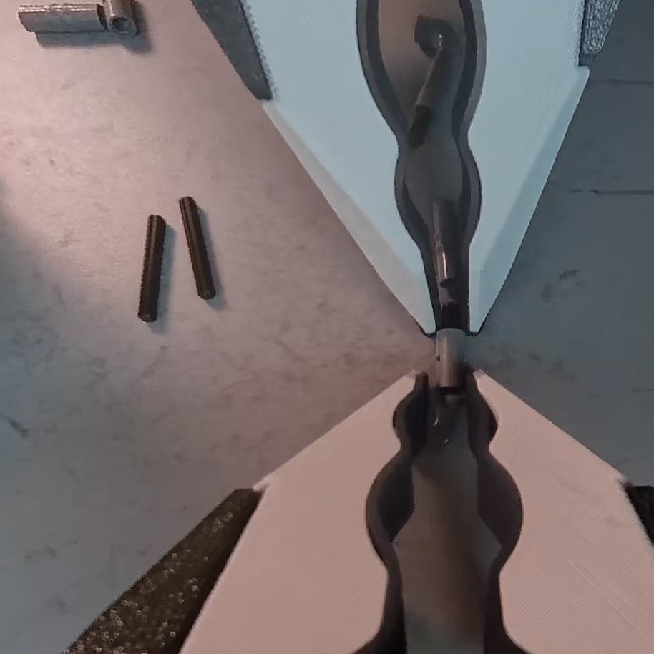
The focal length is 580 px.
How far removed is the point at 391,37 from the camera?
0.200m

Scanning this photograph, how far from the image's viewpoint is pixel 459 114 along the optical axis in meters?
0.125

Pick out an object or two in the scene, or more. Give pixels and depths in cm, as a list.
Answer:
- small grey pin (448, 353): 14.9 cm
- grey L-shaped connector (79, 13): 21.8 cm

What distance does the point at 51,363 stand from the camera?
0.594ft

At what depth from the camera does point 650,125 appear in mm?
168

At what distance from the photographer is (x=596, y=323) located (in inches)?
5.86

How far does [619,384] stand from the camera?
141mm

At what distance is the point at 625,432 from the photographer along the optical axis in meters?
0.135

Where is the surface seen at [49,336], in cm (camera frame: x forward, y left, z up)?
(18.4, 7.2, -0.6)

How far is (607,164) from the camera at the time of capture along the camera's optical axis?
0.166 m
